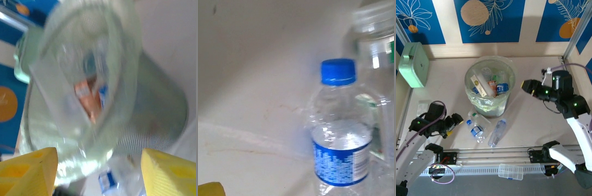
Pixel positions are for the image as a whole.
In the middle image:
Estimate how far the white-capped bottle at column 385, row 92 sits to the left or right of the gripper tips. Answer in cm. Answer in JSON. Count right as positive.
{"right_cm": 6}

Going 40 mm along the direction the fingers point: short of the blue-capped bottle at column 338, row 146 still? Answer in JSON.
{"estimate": true}

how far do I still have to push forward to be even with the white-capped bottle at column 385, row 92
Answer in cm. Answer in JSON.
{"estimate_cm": 12}

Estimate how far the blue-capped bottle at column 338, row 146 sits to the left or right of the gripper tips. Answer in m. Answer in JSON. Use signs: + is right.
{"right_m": 0.02}

